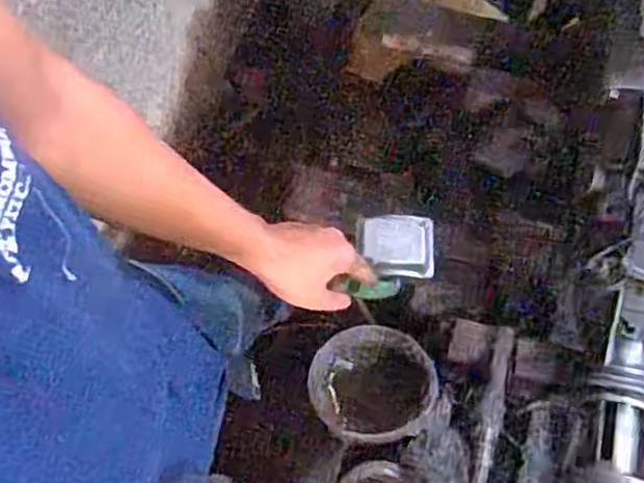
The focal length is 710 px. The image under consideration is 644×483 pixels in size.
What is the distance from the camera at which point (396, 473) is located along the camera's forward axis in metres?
0.681

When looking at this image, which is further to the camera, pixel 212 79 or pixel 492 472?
pixel 212 79

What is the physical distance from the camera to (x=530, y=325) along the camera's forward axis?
0.732 m

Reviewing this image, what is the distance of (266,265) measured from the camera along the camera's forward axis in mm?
583

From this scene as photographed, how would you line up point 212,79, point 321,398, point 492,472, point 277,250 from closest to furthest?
point 277,250
point 492,472
point 321,398
point 212,79

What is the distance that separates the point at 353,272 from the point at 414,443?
172 mm

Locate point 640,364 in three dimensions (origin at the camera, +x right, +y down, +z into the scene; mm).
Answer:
(281, 108, 631)

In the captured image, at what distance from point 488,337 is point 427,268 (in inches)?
4.57

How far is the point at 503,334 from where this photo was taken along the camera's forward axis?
69.2 cm

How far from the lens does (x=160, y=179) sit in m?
0.494

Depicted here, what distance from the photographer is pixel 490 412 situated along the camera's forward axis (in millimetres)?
663

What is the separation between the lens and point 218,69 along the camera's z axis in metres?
1.476

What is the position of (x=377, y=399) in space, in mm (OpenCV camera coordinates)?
(55, 157, 708)

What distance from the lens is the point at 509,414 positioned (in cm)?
65.7

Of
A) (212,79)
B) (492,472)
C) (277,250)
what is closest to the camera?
(277,250)

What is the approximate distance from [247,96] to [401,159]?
367mm

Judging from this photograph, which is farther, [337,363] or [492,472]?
[337,363]

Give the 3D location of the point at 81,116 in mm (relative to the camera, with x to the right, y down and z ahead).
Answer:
(-146, -76, 434)

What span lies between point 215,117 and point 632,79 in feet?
3.152

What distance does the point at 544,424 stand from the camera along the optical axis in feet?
2.117

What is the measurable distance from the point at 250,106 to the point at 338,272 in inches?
36.44

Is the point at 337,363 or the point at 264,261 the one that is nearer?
the point at 264,261

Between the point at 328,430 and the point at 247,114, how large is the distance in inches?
36.39
